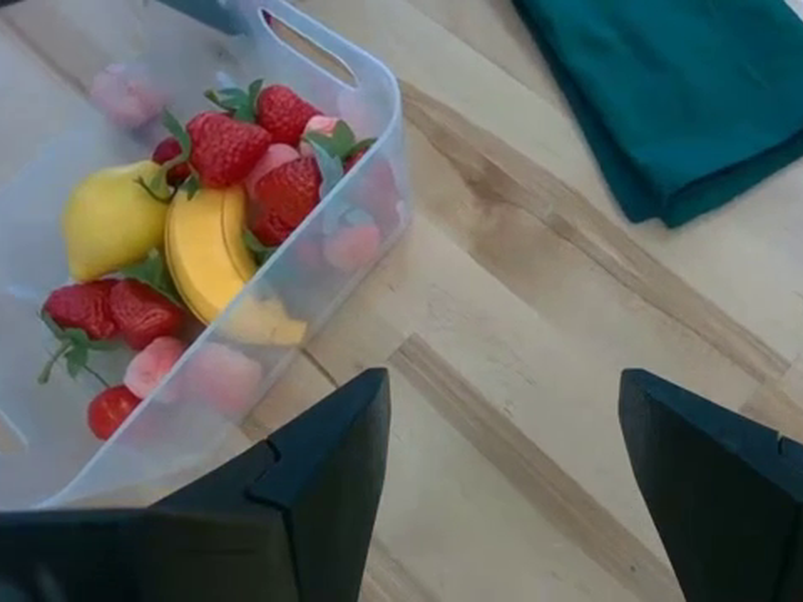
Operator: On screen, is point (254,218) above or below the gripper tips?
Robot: above
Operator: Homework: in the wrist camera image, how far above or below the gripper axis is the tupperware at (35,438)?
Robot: 9.6 centimetres down
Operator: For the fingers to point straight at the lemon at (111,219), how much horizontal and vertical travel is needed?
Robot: 17.1 centimetres left and 0.4 centimetres up
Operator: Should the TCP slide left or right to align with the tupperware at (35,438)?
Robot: left
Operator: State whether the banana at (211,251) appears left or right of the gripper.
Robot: left
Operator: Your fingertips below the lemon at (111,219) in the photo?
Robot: yes
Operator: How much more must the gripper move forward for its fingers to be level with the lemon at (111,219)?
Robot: 14.4 centimetres
